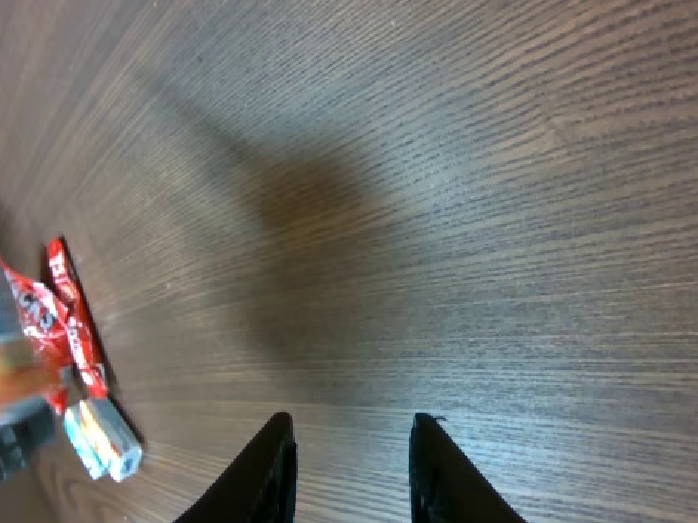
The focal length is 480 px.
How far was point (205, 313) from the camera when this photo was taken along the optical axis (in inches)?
12.16

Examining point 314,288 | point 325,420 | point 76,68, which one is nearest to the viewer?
point 314,288

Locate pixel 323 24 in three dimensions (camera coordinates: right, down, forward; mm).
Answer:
(-10, -92, 186)

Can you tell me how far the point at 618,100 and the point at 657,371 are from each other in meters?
0.081

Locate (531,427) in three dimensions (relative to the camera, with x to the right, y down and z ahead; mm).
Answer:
(68, 62, 178)

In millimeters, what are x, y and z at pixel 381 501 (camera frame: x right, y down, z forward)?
(17, 125, 249)

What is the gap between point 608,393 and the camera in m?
0.156

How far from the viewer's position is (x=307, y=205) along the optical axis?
8.69 inches

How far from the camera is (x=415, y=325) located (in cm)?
20.0

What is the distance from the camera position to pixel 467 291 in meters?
0.180

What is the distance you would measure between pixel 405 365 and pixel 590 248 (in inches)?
3.73

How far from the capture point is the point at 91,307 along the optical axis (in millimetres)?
438

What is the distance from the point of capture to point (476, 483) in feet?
0.215

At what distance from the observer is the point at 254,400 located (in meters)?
0.302

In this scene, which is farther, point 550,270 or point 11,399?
point 11,399

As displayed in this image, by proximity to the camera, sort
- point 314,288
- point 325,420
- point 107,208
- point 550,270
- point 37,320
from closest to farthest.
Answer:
point 550,270 → point 314,288 → point 325,420 → point 107,208 → point 37,320

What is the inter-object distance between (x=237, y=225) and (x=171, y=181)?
2.49 inches

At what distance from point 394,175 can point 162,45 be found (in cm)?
16.1

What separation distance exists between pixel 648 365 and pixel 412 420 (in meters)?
0.104

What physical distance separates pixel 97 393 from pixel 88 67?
0.295 metres

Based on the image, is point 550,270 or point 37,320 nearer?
point 550,270

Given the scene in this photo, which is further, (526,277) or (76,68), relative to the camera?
(76,68)

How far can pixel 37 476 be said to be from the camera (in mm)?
871
